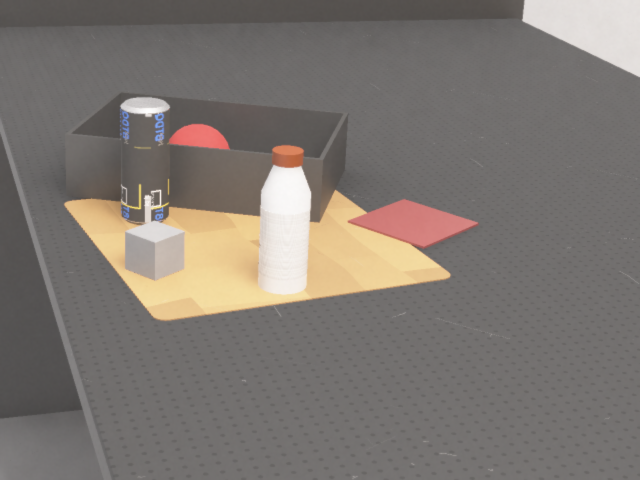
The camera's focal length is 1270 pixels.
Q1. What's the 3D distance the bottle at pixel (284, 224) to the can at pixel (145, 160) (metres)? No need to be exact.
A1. about 0.2 m

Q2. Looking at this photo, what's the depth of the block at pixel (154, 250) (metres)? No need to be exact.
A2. about 1.3 m

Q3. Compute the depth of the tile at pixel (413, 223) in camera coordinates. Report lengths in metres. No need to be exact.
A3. about 1.5 m

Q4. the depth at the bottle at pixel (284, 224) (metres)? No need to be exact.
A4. about 1.2 m

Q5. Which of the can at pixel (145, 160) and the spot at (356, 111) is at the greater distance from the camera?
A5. the spot at (356, 111)

